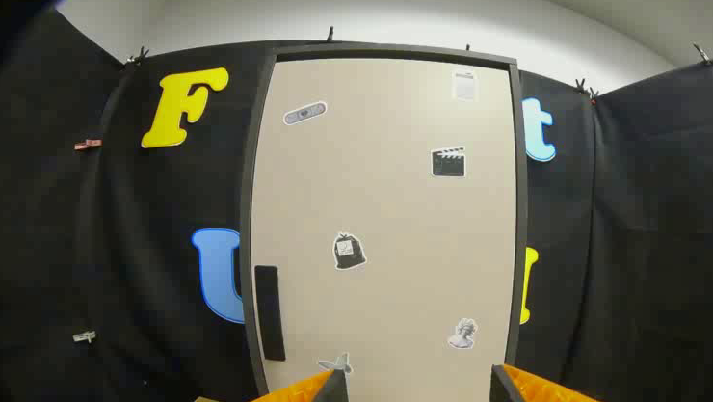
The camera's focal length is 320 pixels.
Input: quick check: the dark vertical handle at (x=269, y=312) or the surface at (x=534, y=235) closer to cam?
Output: The dark vertical handle at (x=269, y=312)
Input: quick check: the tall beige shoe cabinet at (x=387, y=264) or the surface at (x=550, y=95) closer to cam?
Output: The tall beige shoe cabinet at (x=387, y=264)
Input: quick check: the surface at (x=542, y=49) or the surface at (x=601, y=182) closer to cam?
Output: The surface at (x=601, y=182)
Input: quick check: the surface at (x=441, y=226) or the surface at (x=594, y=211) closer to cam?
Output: The surface at (x=441, y=226)
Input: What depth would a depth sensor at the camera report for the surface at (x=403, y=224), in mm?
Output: 384 mm
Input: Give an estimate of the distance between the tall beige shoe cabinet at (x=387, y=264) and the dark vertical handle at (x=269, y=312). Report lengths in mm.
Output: 170 mm
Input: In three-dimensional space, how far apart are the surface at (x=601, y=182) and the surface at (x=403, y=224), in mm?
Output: 1070 mm
